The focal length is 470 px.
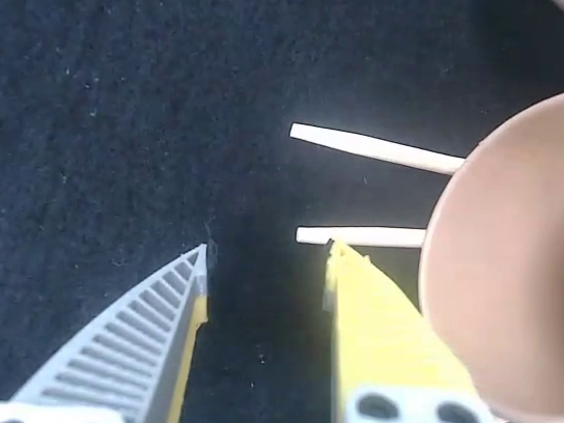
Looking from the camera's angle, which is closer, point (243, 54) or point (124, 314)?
point (124, 314)

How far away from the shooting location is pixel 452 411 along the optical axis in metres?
0.078

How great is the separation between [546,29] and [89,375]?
15.8cm

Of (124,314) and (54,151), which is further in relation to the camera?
(54,151)

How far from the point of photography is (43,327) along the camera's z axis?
130mm

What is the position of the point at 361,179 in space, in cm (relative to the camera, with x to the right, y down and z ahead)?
(2.4, -1.0, 14.3)

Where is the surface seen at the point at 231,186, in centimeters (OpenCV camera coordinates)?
(-1.5, -0.7, 13.7)

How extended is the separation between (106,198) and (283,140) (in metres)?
0.054

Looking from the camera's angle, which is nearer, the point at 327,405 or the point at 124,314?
the point at 124,314

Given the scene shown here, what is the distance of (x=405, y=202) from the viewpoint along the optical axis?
14.5 cm

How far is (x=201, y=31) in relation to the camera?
0.134 metres

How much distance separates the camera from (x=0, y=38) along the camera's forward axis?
0.126m

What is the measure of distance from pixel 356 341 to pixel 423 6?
0.341 ft

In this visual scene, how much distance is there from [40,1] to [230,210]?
0.259ft

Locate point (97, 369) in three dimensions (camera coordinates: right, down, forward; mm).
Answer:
(-33, 28, 84)

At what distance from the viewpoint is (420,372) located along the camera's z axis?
0.282 feet

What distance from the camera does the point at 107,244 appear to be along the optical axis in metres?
0.132

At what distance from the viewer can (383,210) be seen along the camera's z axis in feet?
0.473

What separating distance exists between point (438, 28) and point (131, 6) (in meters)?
0.091

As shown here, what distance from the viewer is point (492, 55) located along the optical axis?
14.6 cm

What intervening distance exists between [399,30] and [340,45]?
19 millimetres
